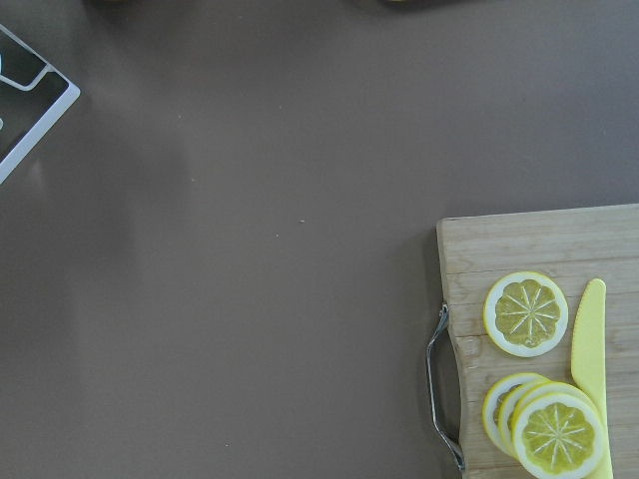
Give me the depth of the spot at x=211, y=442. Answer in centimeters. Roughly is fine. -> It's roughly 34 cm from the lens.
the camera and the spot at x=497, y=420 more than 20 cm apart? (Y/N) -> Y.
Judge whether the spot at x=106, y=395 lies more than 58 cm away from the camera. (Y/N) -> N.
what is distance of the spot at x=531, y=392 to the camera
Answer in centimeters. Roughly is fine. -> About 31 cm.
